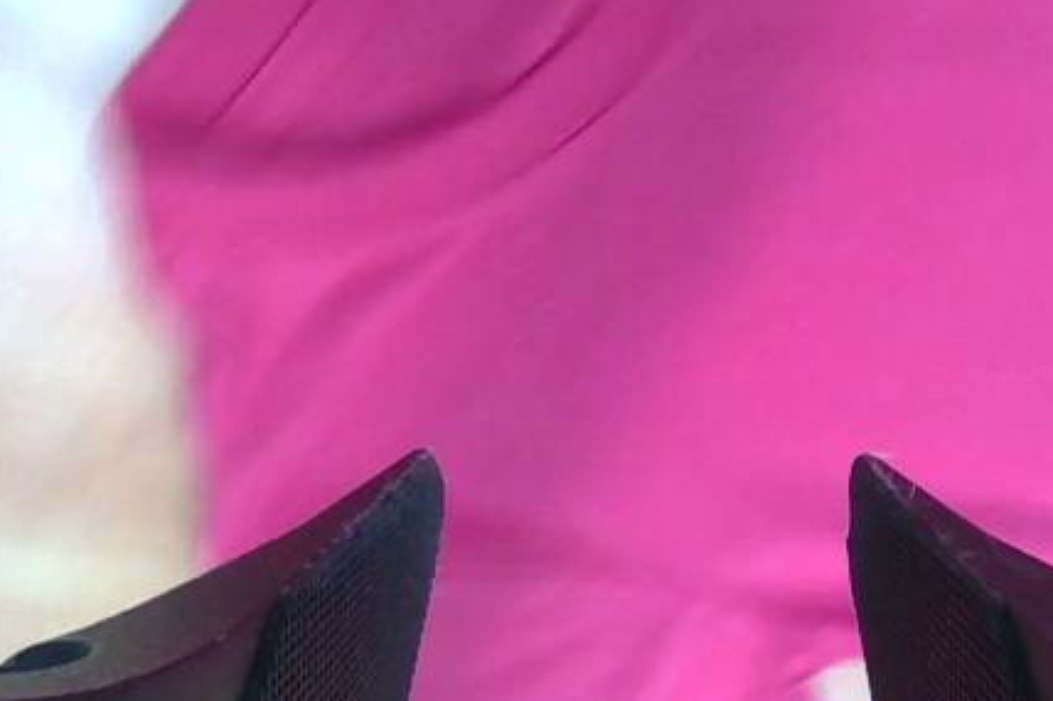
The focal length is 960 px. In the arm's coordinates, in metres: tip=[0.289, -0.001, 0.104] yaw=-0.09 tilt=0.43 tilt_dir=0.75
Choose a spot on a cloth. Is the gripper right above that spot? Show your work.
Cloth: at (958, 131)
Going straight down, the gripper lands at: (525, 226)
Offset right in the image ≈ 0.117 m
Offset up in the image ≈ 0.013 m
Image right, in the arm's axes = (cos(yaw), sin(yaw)) = (cos(-0.09), sin(-0.09)) = (0.996, -0.090)
Image up, in the arm's axes = (-sin(yaw), cos(yaw)) = (0.090, 0.996)
Move = offset right × image right + offset up × image up = 0.117 × (0.996, -0.090) + 0.013 × (0.090, 0.996) = (0.118, 0.002) m
Target = tip + move = (0.289, -0.001) + (0.118, 0.002) = (0.407, 0.001) m
Length of the move = √(0.118² + 0.002²) = 0.118 m
Lined up (within 0.02 m)? 0.118 ≥ 0.02, so no
